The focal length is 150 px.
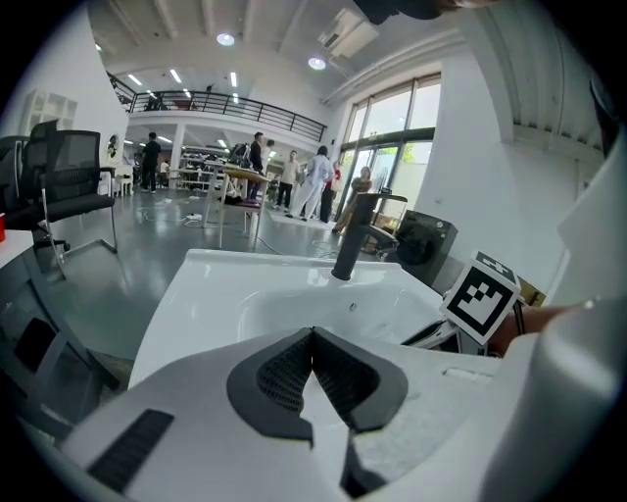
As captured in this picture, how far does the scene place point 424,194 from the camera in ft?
6.426

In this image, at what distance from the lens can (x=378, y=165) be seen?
3074 mm

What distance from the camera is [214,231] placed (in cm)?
148.4

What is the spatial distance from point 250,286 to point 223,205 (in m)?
1.158

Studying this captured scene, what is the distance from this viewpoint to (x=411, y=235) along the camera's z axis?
1565mm

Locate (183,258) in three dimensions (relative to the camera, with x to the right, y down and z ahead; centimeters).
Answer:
(-99.5, 4.0, 92.9)

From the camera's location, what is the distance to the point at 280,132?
159.50 inches

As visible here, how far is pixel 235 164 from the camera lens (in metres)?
1.474

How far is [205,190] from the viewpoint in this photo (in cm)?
421.9

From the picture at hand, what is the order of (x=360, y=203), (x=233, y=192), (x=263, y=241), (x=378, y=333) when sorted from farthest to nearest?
(x=263, y=241) > (x=233, y=192) > (x=378, y=333) > (x=360, y=203)

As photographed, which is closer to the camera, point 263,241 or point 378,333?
point 378,333

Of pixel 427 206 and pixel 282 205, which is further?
pixel 282 205

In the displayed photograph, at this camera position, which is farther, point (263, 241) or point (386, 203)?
point (386, 203)

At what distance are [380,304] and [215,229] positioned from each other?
1.833m

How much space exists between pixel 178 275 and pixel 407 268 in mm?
1964

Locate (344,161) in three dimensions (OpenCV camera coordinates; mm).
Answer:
(953, -2867, 4171)

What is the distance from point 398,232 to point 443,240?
0.556 m

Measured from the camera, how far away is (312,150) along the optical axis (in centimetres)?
463.8

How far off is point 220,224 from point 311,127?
5.237m

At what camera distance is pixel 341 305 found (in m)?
0.277

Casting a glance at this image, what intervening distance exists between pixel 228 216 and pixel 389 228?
8.512 feet

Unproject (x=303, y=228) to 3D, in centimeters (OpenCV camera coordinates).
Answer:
(-18.9, -43.2, 263.5)

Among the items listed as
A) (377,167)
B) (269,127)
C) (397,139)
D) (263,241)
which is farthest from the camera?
(269,127)
